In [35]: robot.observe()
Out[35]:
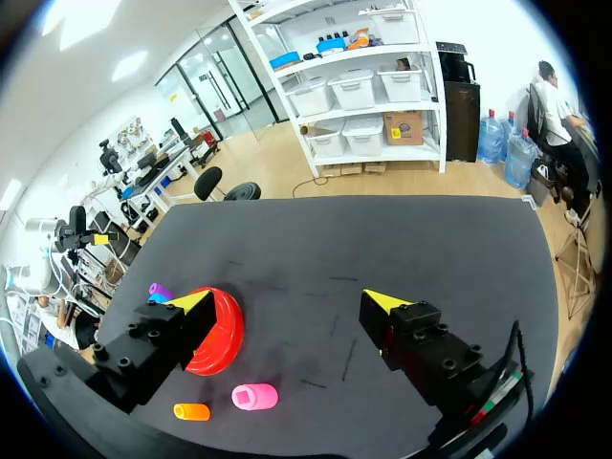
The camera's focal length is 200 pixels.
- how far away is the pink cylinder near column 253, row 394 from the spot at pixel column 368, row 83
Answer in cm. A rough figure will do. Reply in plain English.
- My estimate is 140 centimeters.
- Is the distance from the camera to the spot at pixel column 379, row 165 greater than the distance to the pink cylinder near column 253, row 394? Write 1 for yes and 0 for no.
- 1
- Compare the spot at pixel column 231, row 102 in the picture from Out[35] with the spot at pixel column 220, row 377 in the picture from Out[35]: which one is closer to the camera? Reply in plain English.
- The spot at pixel column 220, row 377 in the picture from Out[35] sits closer.
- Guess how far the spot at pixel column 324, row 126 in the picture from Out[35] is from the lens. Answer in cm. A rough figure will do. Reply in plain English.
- Close to 148 centimeters.
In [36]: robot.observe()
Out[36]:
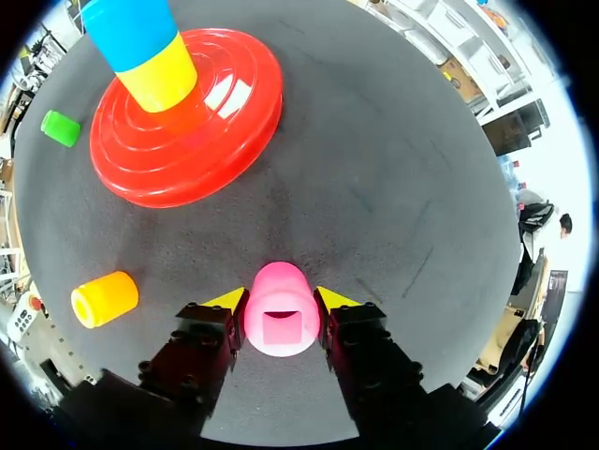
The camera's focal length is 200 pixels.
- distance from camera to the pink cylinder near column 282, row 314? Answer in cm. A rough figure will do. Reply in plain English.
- Close to 7 centimeters.
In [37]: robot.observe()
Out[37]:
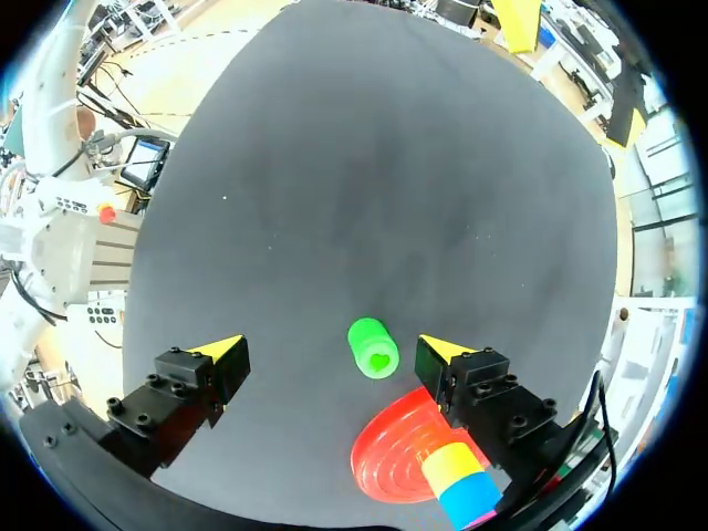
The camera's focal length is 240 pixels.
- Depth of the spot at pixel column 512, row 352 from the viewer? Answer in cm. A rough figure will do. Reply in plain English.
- Its depth is about 16 centimeters.
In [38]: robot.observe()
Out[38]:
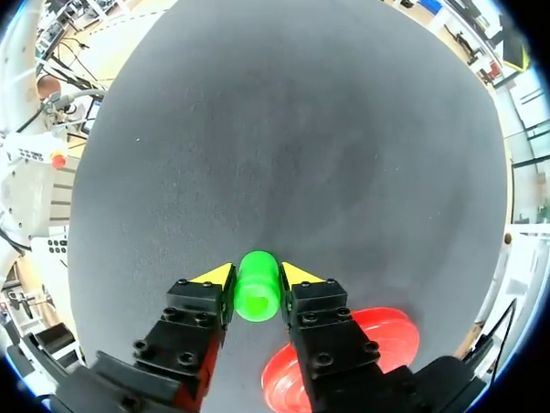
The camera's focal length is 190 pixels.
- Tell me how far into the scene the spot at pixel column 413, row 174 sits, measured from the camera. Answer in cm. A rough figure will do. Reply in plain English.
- It's about 13 centimeters away.
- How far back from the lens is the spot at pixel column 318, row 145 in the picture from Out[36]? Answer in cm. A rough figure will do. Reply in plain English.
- 13 centimeters or so.
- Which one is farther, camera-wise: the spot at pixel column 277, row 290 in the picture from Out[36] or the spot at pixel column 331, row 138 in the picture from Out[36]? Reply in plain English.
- The spot at pixel column 331, row 138 in the picture from Out[36] is further.
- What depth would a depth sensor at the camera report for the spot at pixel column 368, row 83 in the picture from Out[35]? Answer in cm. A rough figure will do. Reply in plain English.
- Approximately 95 centimeters.
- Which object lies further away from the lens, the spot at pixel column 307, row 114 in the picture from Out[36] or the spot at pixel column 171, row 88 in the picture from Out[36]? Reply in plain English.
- That would be the spot at pixel column 307, row 114 in the picture from Out[36].
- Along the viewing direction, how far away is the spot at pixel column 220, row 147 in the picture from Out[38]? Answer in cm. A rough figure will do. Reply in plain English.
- The camera is 13 centimeters from the spot at pixel column 220, row 147 in the picture from Out[38].
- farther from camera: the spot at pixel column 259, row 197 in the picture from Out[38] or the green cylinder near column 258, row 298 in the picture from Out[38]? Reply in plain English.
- I think the spot at pixel column 259, row 197 in the picture from Out[38].
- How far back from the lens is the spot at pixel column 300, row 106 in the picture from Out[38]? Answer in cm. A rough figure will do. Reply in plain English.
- Depth: 13 centimeters.
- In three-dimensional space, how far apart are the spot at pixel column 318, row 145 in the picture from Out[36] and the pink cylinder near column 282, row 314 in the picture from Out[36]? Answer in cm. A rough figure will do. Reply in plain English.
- Roughly 11 centimeters in a straight line.
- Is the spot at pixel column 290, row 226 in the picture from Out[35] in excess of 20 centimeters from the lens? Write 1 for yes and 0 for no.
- 1
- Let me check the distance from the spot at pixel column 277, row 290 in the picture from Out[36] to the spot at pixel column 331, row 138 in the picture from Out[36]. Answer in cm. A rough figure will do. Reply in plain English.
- My estimate is 11 centimeters.
